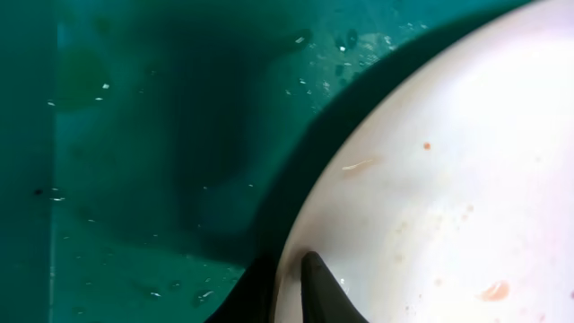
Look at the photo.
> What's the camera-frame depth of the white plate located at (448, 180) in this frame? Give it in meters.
Approximately 0.094 meters
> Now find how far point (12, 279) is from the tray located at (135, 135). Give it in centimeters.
Approximately 6.5 centimeters
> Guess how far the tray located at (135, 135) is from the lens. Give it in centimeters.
Approximately 8.3 centimeters
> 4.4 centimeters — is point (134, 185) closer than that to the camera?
No
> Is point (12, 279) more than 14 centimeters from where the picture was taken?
No
